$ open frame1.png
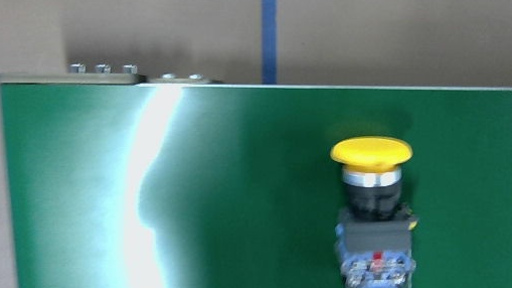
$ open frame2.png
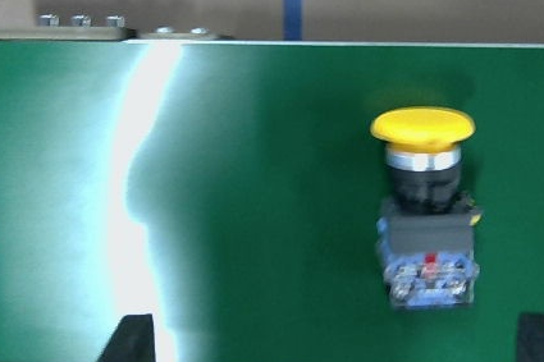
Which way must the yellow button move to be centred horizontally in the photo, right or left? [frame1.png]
Left
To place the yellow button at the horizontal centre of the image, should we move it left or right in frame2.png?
Left
